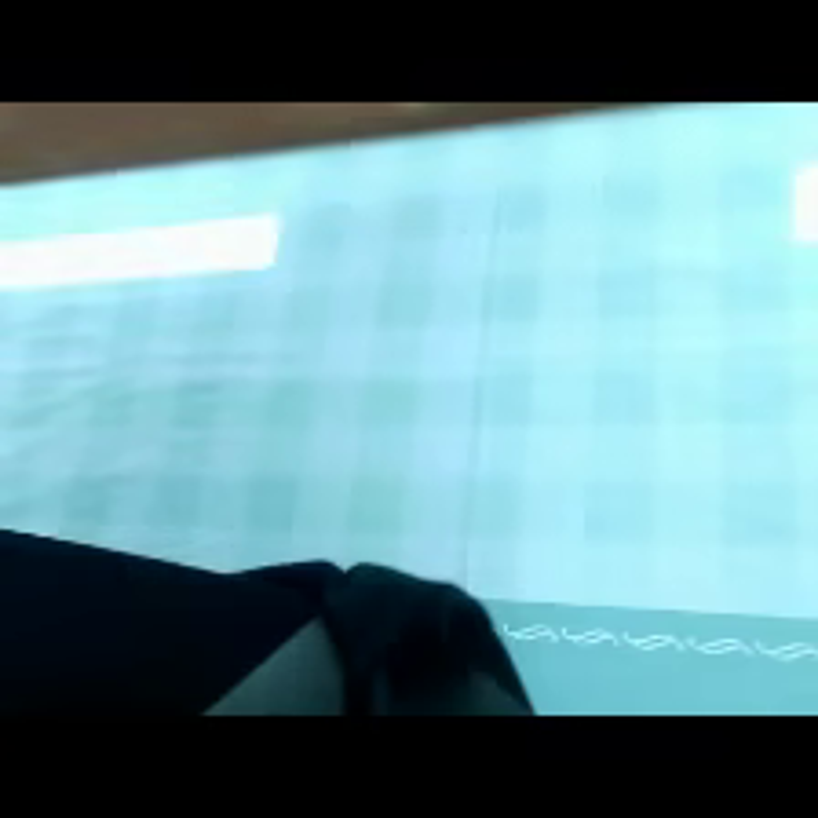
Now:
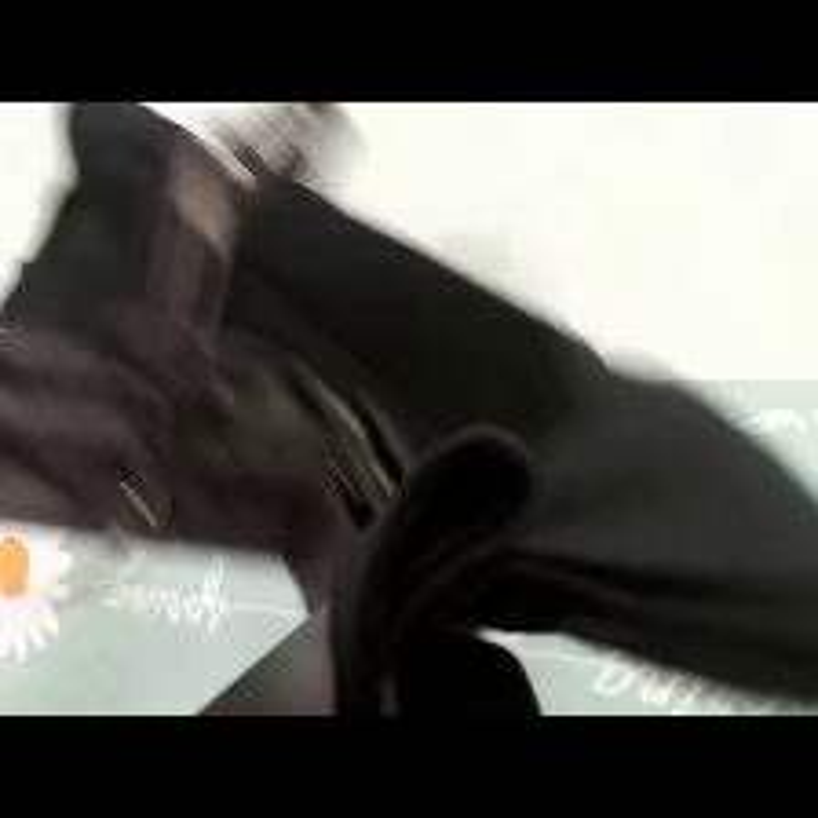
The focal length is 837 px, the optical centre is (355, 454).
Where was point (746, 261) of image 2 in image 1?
[572, 510]
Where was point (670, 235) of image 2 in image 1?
[519, 486]
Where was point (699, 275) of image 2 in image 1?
[540, 517]
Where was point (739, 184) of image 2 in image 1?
[566, 455]
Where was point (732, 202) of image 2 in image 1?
[561, 467]
